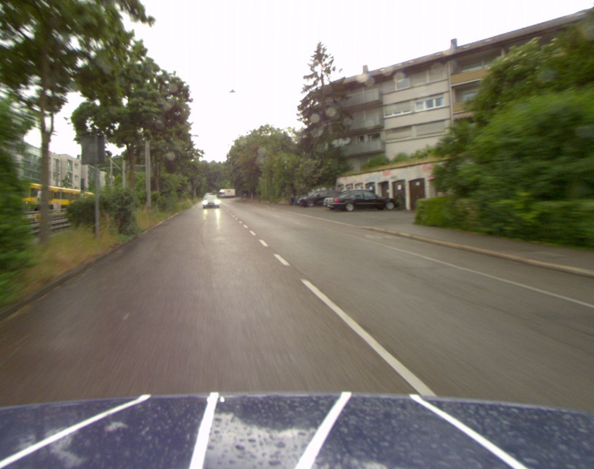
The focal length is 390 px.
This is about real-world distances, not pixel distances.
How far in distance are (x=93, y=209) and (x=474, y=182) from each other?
11.7m

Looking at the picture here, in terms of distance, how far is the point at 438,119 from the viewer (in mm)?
43540

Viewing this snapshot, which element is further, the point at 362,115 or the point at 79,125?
the point at 362,115

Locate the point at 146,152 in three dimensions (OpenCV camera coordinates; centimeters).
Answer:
(-1145, -614, 2754)

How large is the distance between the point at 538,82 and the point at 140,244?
24786 mm

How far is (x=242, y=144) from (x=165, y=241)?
64.0 meters

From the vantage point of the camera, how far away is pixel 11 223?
4.96 meters

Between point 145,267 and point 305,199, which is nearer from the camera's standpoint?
point 145,267

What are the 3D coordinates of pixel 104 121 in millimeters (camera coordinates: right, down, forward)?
(-8309, -4855, 15189)

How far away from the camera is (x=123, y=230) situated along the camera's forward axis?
1258cm

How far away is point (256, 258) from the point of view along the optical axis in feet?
33.1

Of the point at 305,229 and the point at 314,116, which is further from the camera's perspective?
the point at 314,116

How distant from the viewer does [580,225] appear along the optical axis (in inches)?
405

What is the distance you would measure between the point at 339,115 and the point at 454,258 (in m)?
33.8

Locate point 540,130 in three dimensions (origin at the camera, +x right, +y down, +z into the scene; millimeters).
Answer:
(6107, -2762, 11497)

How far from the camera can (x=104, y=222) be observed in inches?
423

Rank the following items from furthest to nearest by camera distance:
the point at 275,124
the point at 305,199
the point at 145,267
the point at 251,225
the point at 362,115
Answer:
the point at 275,124 → the point at 362,115 → the point at 305,199 → the point at 251,225 → the point at 145,267

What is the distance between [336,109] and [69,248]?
38.3m

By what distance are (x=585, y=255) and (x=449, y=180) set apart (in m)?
5.48

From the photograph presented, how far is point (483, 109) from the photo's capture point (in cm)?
2686

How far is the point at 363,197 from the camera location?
29166mm

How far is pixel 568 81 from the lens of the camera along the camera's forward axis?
2133cm

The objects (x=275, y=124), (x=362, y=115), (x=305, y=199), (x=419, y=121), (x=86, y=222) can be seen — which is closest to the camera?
(x=86, y=222)
